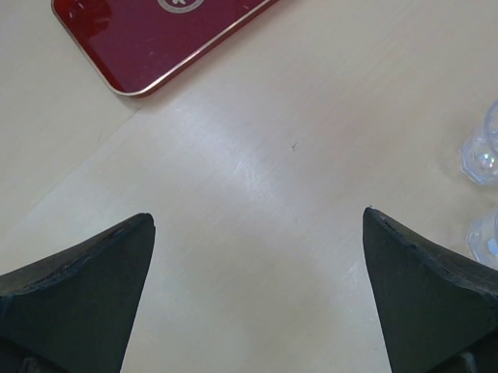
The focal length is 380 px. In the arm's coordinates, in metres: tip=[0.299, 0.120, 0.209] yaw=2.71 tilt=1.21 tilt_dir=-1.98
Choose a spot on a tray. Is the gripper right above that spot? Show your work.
Tray: pixel (125, 17)
Going straight down, the gripper lands at: (281, 264)
Offset right in the image ≈ -0.157 m
Offset up in the image ≈ 0.253 m
Image right, in the arm's axes = (cos(yaw), sin(yaw)) = (cos(2.71), sin(2.71)) = (-0.908, 0.418)
Image up, in the arm's axes = (-sin(yaw), cos(yaw)) = (-0.418, -0.908)
Move = offset right · image right + offset up · image up = -0.157 · (-0.908, 0.418) + 0.253 · (-0.418, -0.908) = (0.037, -0.295) m
Goal = tip + move = (0.299, 0.120) + (0.037, -0.295) = (0.336, -0.175) m
Distance to move = √(0.037² + (-0.295)²) = 0.297 m
Lined up (within 0.02 m)? 0.297 ≥ 0.02, so no
